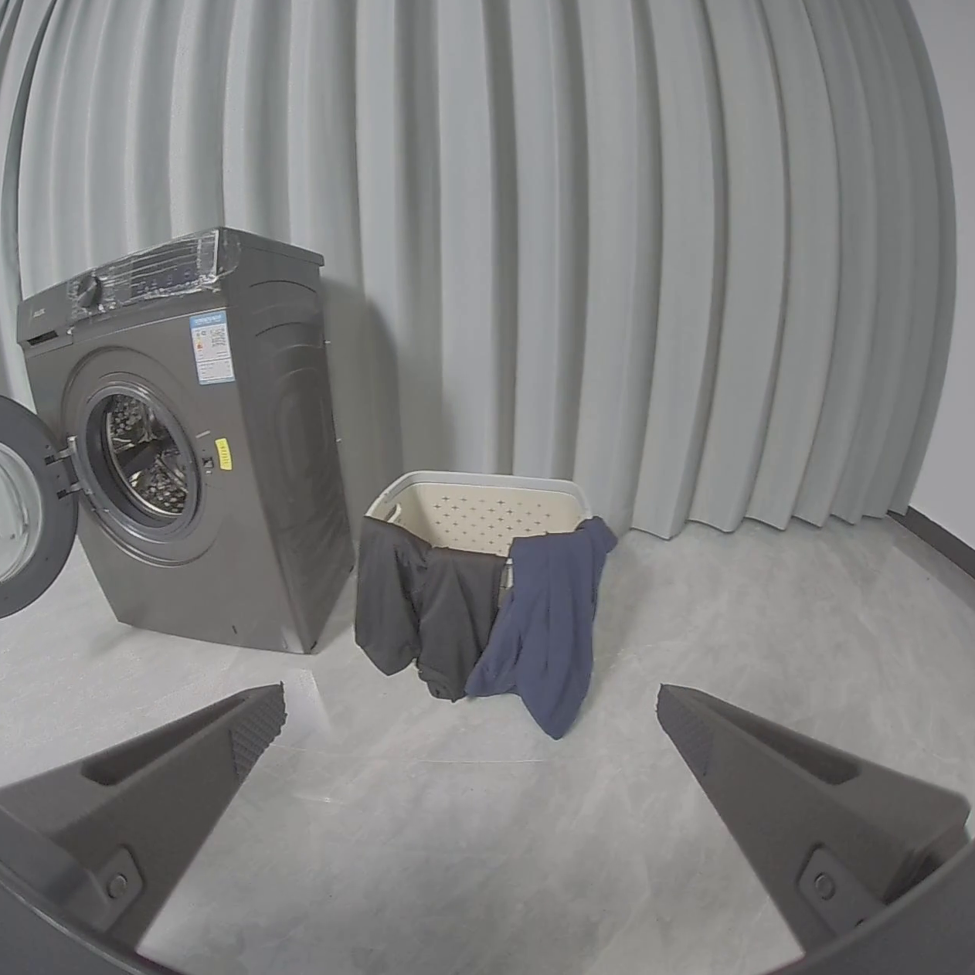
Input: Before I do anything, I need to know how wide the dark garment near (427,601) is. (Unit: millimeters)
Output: 235 mm
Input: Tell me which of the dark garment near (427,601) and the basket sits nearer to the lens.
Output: The dark garment
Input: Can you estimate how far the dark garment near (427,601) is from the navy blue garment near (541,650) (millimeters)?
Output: 199 mm
